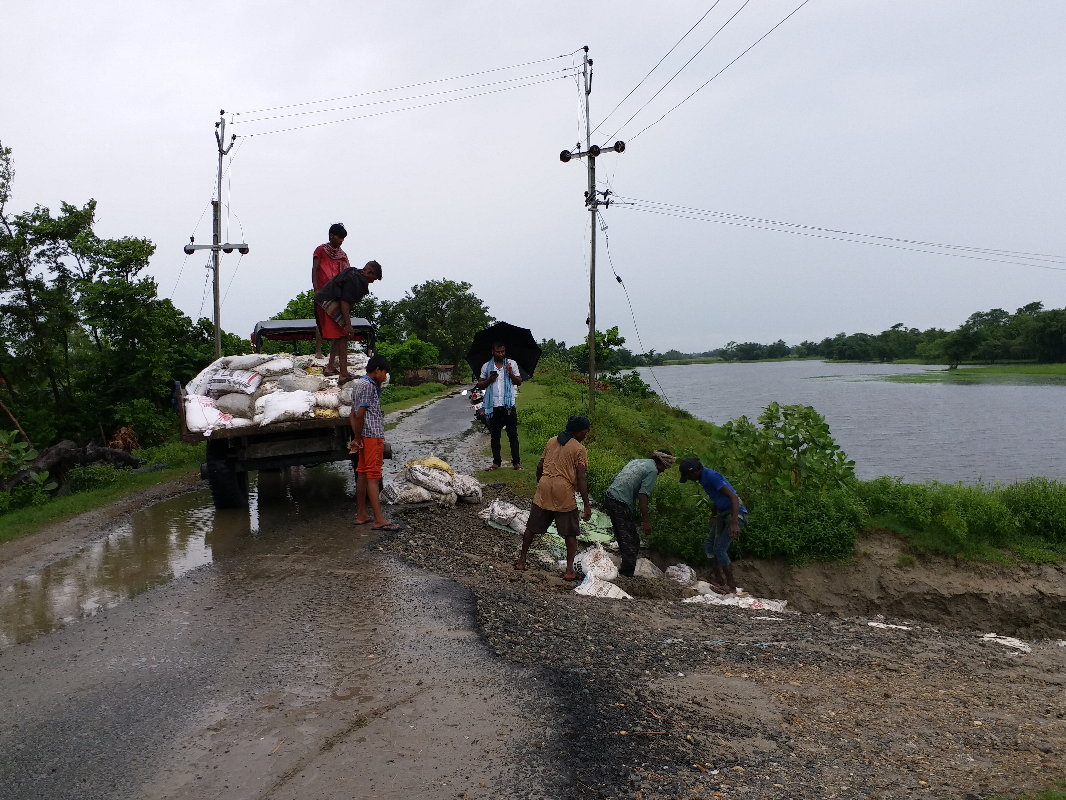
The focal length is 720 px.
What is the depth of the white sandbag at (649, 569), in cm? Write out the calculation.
Edge pixels: (634, 569), (665, 576)
True size ≈ 36.4 cm
Size in the image = √((665 − 634)² + (576 − 569)²) = 32 px
Depth = focal length × true size / size in the image = 720 × 36.4 / 32 = 819.0 cm
